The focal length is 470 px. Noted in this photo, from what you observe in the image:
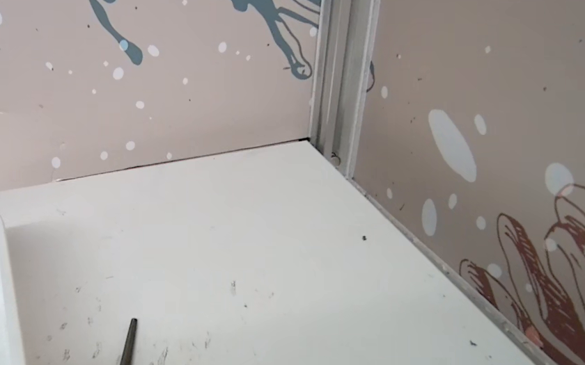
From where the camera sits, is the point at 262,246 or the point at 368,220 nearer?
the point at 262,246

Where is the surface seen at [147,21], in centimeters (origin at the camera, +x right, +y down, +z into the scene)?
(-13.7, -14.0, 44.3)

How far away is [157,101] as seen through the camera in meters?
0.47

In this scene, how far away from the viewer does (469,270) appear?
417 millimetres

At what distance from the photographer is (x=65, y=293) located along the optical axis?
0.953 ft

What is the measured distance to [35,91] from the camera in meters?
0.42

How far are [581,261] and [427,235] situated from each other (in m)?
0.13

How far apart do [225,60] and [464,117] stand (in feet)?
0.72

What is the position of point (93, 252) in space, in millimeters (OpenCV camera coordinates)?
(-150, 48, 332)

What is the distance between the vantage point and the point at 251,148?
0.53 metres

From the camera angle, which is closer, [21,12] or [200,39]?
[21,12]

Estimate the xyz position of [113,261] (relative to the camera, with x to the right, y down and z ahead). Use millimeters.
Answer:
(-132, 53, 326)

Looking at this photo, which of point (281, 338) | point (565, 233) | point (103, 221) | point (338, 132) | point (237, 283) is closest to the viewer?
point (281, 338)

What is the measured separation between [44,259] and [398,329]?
0.25 m

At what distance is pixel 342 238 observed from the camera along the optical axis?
1.230ft

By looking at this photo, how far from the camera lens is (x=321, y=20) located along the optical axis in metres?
0.51

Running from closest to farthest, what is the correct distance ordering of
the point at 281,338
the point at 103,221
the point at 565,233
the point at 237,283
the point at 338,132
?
the point at 281,338, the point at 237,283, the point at 565,233, the point at 103,221, the point at 338,132

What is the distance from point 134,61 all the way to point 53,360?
11.62 inches

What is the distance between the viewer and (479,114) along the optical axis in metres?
0.40

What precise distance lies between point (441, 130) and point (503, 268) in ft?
0.36

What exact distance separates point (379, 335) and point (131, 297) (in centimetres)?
15.6

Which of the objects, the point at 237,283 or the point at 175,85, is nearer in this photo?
the point at 237,283

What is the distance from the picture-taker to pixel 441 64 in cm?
42.3
